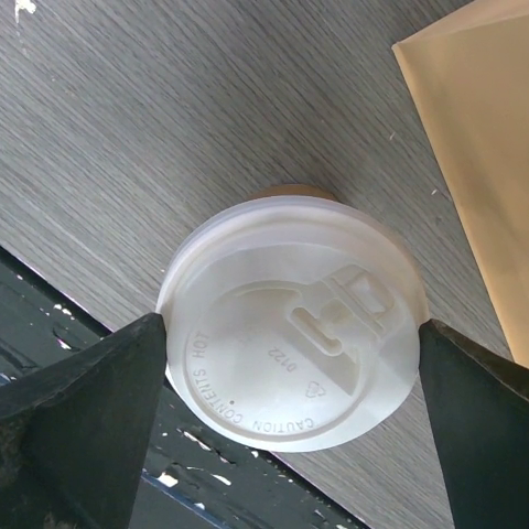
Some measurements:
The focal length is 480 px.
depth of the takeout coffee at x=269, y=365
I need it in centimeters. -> 14.4 centimeters
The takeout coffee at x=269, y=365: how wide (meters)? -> 0.083 meters
